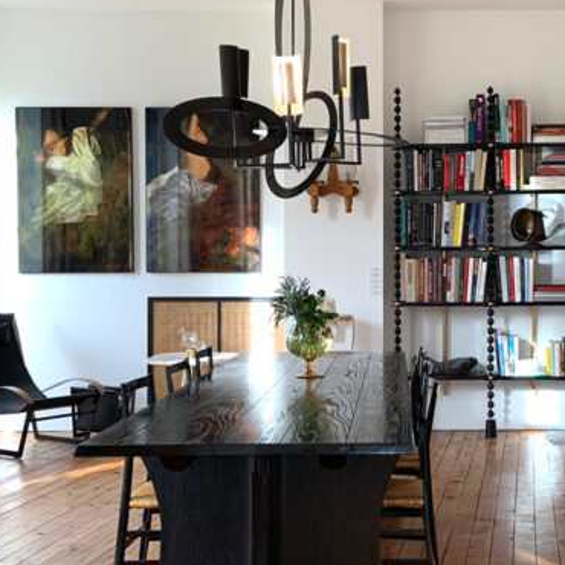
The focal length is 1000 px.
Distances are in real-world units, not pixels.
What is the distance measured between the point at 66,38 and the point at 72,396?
8.91ft

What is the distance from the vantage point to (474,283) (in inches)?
282

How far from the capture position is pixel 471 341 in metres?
7.51

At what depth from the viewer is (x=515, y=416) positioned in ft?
24.4

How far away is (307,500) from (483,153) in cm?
454

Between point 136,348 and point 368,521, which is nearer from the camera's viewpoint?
point 368,521

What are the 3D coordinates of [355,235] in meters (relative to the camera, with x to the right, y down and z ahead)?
(0.53, -0.34, 7.22)

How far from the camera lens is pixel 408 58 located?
7.51 m

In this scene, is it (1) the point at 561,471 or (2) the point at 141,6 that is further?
(2) the point at 141,6

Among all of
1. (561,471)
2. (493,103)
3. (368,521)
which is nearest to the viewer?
(368,521)

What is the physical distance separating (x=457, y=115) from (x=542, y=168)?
2.49ft

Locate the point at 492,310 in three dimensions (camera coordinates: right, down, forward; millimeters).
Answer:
(1526, 205, 7208)

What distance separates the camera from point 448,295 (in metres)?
7.21

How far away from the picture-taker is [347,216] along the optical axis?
7229 millimetres

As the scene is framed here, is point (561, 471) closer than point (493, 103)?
Yes

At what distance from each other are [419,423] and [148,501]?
1.02 meters

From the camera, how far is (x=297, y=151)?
4101 mm

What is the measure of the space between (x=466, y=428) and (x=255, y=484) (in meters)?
4.74

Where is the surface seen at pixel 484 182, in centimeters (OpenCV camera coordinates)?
(146, -72, 716)

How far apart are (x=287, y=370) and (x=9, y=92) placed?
12.7 feet

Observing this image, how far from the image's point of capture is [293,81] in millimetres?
3670

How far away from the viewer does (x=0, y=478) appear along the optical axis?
5.94 meters

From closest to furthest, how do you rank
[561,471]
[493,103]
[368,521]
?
[368,521], [561,471], [493,103]
